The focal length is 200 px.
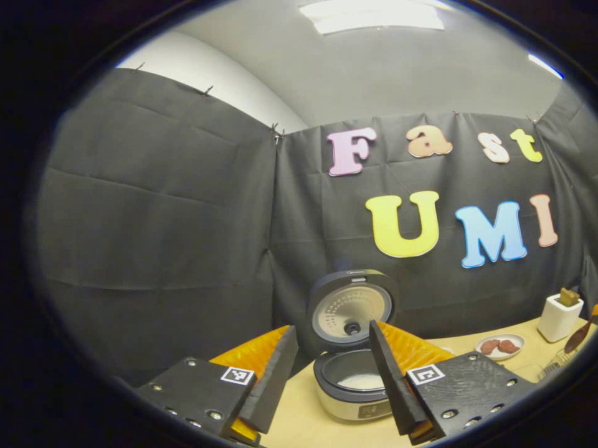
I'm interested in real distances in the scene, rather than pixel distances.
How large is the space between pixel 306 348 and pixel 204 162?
1.213 meters

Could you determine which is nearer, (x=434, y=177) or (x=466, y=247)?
(x=466, y=247)

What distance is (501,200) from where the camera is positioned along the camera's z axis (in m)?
0.579

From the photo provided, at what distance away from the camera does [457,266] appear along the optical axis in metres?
0.651

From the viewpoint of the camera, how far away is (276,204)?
1.176m

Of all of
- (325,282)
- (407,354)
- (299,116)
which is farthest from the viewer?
(299,116)

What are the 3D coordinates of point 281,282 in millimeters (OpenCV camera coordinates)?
(-100, 357, 1027)

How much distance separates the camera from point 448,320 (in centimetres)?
60.5

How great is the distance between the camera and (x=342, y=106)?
2549 mm

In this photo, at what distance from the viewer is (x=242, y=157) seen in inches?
42.99

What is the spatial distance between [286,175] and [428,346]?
4.034 ft

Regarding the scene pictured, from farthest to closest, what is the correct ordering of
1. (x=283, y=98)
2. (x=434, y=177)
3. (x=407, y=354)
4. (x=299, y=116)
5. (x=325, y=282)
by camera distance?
(x=299, y=116), (x=283, y=98), (x=434, y=177), (x=325, y=282), (x=407, y=354)

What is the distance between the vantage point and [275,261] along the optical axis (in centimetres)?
107.3

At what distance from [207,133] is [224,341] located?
115.6cm

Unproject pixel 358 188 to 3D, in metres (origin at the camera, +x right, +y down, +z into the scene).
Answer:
(0.302, -0.212, 0.976)

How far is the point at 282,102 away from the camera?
8.263 feet

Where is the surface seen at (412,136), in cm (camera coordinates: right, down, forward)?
(62.3, -58.3, 90.2)

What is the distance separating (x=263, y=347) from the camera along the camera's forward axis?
0.112 m

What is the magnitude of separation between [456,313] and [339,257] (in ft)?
2.147

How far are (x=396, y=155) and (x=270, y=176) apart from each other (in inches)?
30.83

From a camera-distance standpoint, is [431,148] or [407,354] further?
[431,148]

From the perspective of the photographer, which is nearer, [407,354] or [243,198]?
[407,354]

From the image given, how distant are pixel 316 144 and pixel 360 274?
106.3 centimetres
